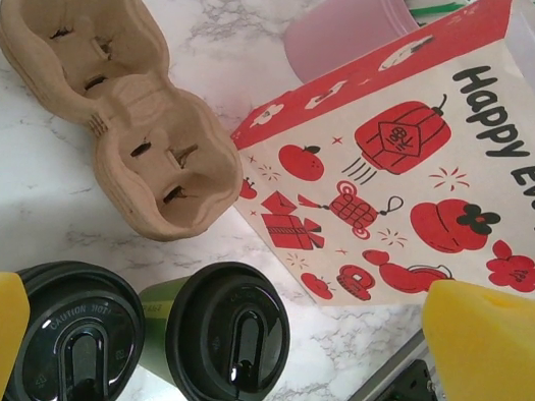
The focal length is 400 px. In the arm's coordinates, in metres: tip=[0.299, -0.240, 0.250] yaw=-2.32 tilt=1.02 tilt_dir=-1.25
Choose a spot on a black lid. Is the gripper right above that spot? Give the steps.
Black lid: at (233, 335)
Where the gripper would land: (54, 301)
Offset right in the picture ≈ 0.095 m
Offset up in the picture ≈ -0.017 m
Picture right, in the arm's axes = (cos(yaw), sin(yaw)) = (cos(-2.32), sin(-2.32)) = (-0.681, -0.732)
Picture up, in the arm's axes = (-sin(yaw), cos(yaw)) = (0.732, -0.681)
Move = offset right × picture right + offset up × picture up = 0.095 × (-0.681, -0.732) + (-0.017) × (0.732, -0.681) = (-0.077, -0.058) m
New position = tip + move = (0.299, -0.240) + (-0.077, -0.058) = (0.222, -0.298) m
Length of the move = √((-0.077)² + (-0.058)²) = 0.096 m
Lined up (within 0.02 m)? 0.096 ≥ 0.02, so no
